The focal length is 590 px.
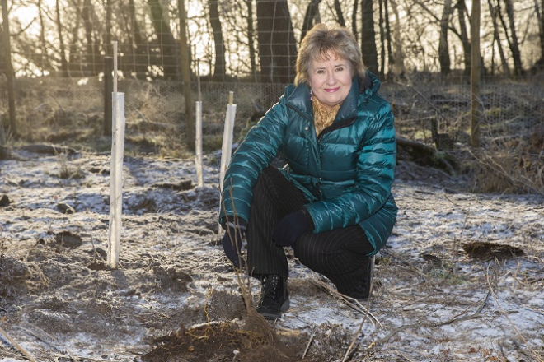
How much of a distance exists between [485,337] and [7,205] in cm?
360

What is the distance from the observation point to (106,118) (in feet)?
25.8

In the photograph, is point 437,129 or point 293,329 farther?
point 437,129

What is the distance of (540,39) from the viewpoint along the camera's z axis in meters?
11.8

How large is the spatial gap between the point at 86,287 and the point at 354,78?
160cm

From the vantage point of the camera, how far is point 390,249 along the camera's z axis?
353 cm

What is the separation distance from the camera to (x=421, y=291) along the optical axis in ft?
9.54

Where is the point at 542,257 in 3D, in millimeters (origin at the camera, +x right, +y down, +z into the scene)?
(1504, 424, 3293)

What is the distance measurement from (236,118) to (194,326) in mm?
6799

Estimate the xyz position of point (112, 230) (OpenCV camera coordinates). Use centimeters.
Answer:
(-81, 25, 300)

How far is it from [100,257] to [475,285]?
6.48 ft

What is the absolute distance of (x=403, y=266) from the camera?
323cm

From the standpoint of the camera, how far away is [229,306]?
270cm

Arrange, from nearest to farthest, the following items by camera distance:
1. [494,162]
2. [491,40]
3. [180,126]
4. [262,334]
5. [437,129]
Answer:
1. [262,334]
2. [494,162]
3. [437,129]
4. [180,126]
5. [491,40]

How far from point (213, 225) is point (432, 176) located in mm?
2671

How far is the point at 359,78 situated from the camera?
8.52 feet

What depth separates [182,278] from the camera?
2996 millimetres

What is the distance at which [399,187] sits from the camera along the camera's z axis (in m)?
5.25

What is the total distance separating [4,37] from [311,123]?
6210mm

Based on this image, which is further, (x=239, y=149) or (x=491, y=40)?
(x=491, y=40)

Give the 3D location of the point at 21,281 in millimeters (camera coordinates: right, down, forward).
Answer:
(-1194, 482, 2830)

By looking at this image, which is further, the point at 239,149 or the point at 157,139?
the point at 157,139

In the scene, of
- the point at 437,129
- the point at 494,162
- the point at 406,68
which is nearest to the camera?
the point at 494,162
